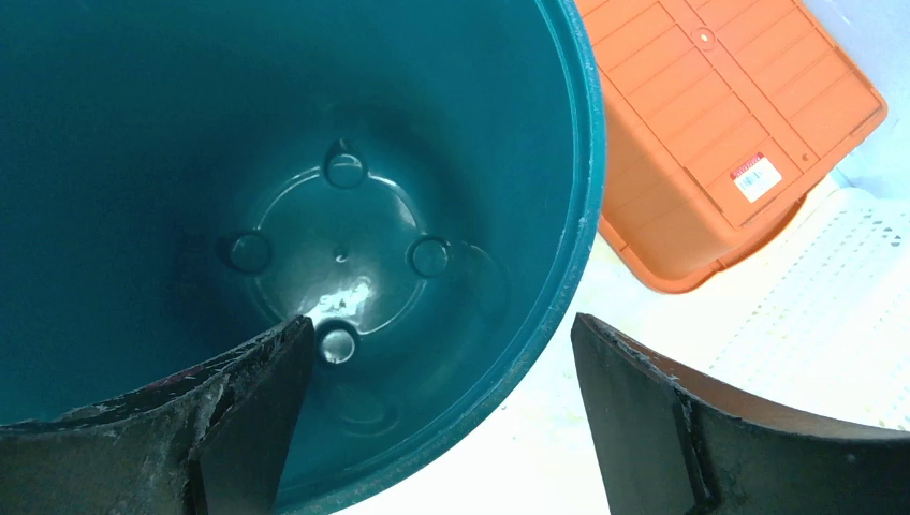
If the camera pans right, does the orange bin @ x=744, y=102 leave the frame later or earlier than whatever is at the centre right now?
later

If you read the photo like a line of Hebrew text, does the smooth teal container @ x=317, y=158 come before or after the middle?
after

